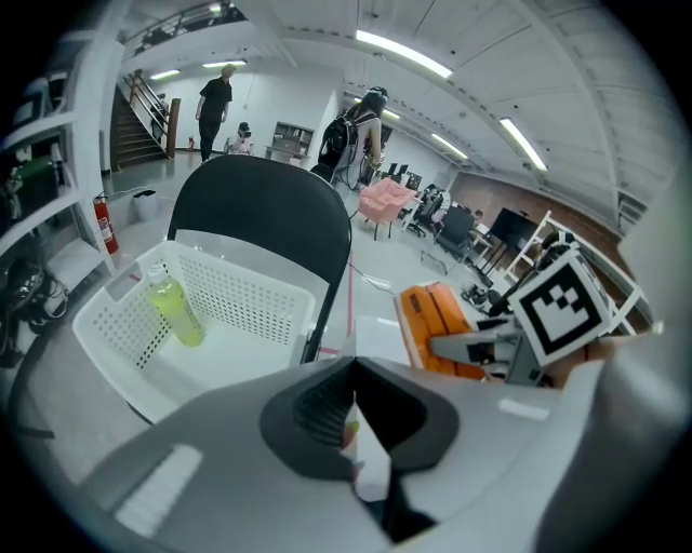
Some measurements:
Question: How far is the surface at (x=489, y=307) located from the surface at (x=325, y=333), in cm? Just the number.
Answer: 267.9

Question: How far does the surface at (x=450, y=306) lie from the point of view of this shot, in cm? Just the number.
Answer: 19.2

Question: Tell me the distance between the surface at (x=221, y=198) and the surface at (x=358, y=237). Measure in cm. Just the number.
Answer: 198.8

